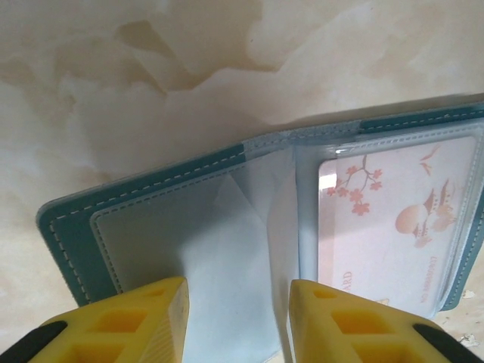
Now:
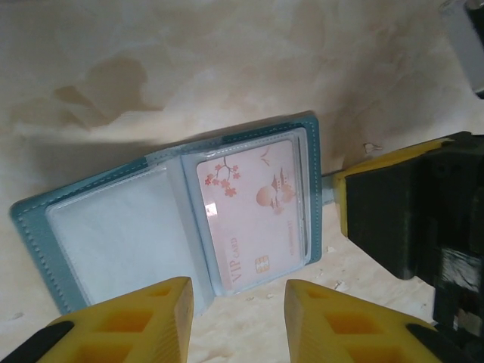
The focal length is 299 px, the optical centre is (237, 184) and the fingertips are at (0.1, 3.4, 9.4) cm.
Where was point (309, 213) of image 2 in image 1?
[463, 247]
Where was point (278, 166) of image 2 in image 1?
[443, 177]
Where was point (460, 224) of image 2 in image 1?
out of view
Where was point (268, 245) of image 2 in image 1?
[394, 286]
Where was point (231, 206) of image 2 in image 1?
[356, 228]
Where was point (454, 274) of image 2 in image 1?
out of view
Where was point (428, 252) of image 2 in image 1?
out of view
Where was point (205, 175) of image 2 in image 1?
[330, 180]
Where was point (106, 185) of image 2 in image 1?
[179, 183]
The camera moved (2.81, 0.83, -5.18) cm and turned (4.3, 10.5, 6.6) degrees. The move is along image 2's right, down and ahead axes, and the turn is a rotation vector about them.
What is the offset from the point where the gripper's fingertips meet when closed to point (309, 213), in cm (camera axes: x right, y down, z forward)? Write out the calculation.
In image 1: (463, 247)
Lens distortion: small
With the camera's turn undone = (463, 247) rotated by (-4.3, -10.5, -6.6) degrees = (395, 241)
Disparity in x = 395 - 309 = 86 px
Pixels from centre = 395 - 237 = 158 px
Depth = (focal length * move right - pixels from centre * move ahead) / disparity = (299 * 2.81 - 158 * (-5.18)) / 86 = (840.19 - (-818.44)) / 86 = 1658.63 / 86 = 19.3 cm
Right of the camera = (x - centre x) * depth / focal length = (309 - 237) * 19.3 / 299 = 4.6 cm
Down from the camera = (y - centre y) * depth / focal length = (213 - 184) * 19.3 / 299 = 1.9 cm
From the fingertips = (right, down, depth) - fingertips = (4.6, 1.9, 19.3) - (0.1, 3.4, 9.4) = (4.5, -1.5, 9.9) cm
If I closed now, would that point be between the fingertips? no
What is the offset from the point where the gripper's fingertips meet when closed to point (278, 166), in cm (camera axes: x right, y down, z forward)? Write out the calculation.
In image 1: (443, 177)
Lens distortion: small
With the camera's turn undone = (443, 177) rotated by (-4.3, -10.5, -6.6) degrees = (370, 181)
Disparity in x = 370 - 278 = 92 px
Pixels from centre = 370 - 237 = 133 px
Depth = (focal length * move right - pixels from centre * move ahead) / disparity = (299 * 2.81 - 133 * (-5.18)) / 92 = (840.19 - (-688.94)) / 92 = 1529.13 / 92 = 16.6 cm
Right of the camera = (x - centre x) * depth / focal length = (278 - 237) * 16.6 / 299 = 2.3 cm
Down from the camera = (y - centre y) * depth / focal length = (166 - 184) * 16.6 / 299 = -1.0 cm
From the fingertips = (right, down, depth) - fingertips = (2.3, -1.0, 16.6) - (0.1, 3.4, 9.4) = (2.2, -4.4, 7.2) cm
If I closed now, would that point be between the fingertips? no
